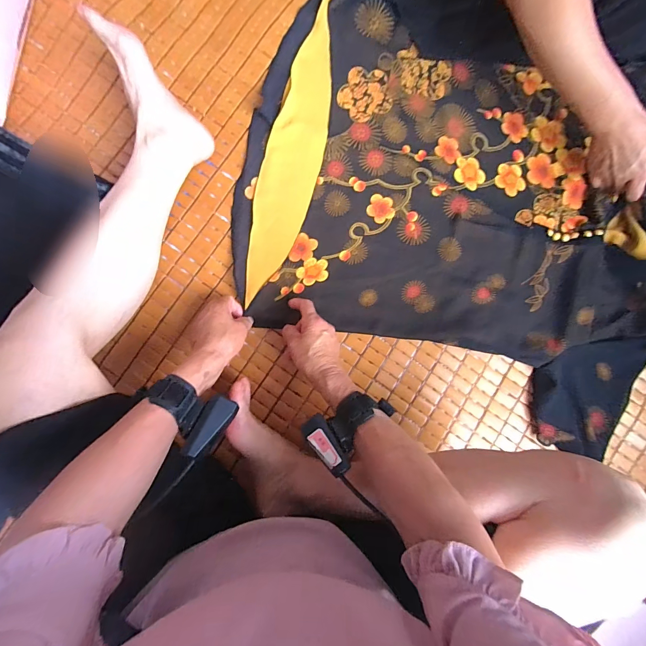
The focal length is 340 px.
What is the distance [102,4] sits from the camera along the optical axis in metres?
0.523

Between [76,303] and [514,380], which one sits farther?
[514,380]

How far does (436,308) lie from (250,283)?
0.294 metres

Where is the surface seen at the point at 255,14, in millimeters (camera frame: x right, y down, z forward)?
(-111, -512, 543)

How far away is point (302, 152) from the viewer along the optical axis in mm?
532

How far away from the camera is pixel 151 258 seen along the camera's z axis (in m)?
0.456

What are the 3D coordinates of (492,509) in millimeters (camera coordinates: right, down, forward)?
(162, 175, 324)

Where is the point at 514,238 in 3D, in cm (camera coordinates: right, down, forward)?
(31.7, -14.1, 54.3)

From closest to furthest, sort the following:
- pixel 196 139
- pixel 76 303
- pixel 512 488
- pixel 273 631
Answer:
pixel 273 631, pixel 512 488, pixel 76 303, pixel 196 139

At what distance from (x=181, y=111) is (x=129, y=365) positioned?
378mm

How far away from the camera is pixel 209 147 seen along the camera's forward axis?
20.53 inches

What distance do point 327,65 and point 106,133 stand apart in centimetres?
37.3

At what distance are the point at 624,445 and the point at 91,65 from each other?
1039 millimetres

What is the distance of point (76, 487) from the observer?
284 millimetres

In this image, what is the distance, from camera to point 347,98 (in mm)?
545

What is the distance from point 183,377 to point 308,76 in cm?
50.3

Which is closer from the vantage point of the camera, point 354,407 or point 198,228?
point 354,407

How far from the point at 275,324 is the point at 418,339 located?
225 mm

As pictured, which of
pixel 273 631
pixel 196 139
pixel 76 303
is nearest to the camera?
pixel 273 631

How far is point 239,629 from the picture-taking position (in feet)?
0.768

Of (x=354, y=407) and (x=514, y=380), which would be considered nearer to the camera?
(x=354, y=407)

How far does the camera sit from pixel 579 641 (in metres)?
0.210

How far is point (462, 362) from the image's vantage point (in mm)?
536
